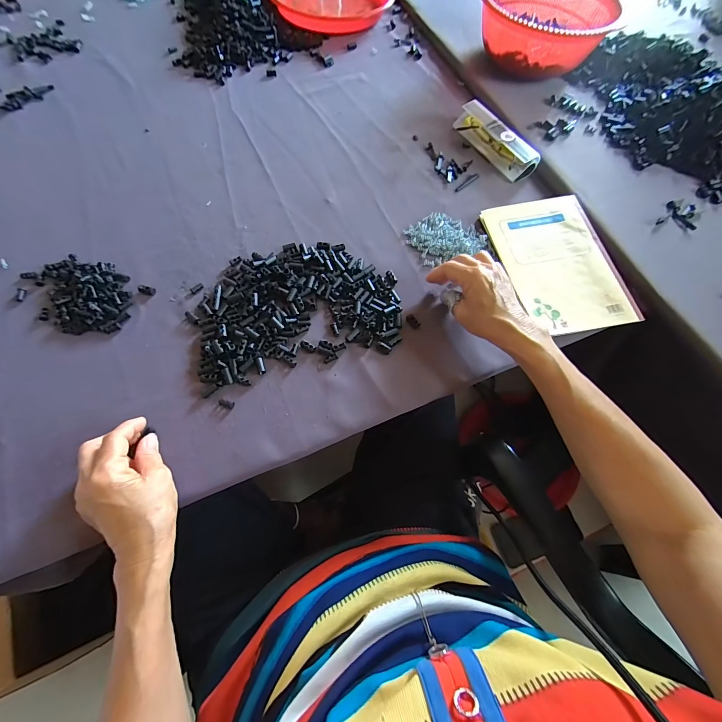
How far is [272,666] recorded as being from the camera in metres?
0.279

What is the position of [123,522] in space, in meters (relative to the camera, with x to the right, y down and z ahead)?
(-0.194, 0.132, 0.277)

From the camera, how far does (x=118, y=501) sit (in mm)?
276

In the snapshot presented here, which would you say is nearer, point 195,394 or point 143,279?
point 195,394

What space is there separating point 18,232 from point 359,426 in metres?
0.525

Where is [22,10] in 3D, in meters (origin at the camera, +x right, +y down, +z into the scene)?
(-0.685, -0.709, 0.691)

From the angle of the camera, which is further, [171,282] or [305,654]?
[171,282]

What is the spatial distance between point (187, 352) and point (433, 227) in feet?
1.196

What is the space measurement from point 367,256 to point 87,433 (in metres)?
0.382

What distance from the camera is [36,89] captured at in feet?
1.931

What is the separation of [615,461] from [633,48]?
0.790 metres

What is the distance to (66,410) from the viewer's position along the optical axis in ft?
1.191

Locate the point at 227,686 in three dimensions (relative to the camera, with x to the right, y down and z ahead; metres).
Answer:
(-0.119, 0.288, 0.302)

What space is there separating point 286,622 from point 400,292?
1.197 ft

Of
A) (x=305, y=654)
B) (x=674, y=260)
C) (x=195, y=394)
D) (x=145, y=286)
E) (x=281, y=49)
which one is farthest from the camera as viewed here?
(x=281, y=49)

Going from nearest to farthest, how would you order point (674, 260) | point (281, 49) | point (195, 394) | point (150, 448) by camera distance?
point (150, 448), point (195, 394), point (674, 260), point (281, 49)

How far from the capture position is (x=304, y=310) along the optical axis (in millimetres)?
421

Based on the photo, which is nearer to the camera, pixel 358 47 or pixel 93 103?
pixel 93 103

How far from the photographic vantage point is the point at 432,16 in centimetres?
72.1

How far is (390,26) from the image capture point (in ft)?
2.353

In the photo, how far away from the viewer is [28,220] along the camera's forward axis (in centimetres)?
46.5

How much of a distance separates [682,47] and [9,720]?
1.900 m

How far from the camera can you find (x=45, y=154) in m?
0.523
